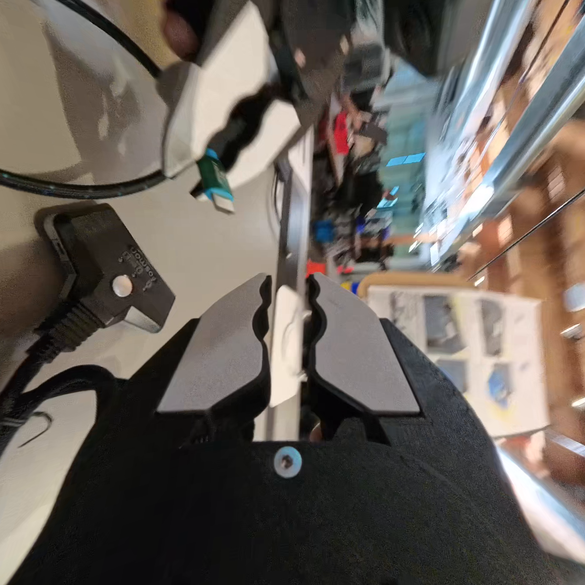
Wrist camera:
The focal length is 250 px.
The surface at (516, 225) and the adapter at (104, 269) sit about 215.0 inches from each other.
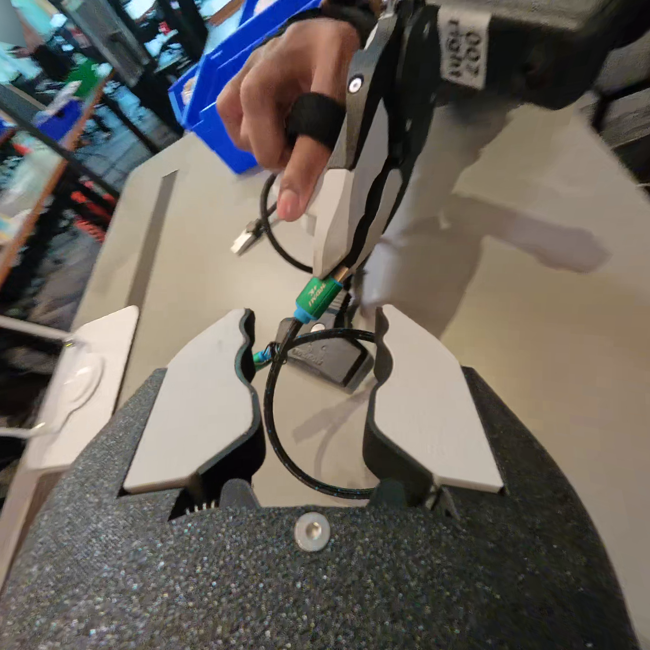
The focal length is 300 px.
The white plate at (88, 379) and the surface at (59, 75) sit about 220.2 inches from each other.
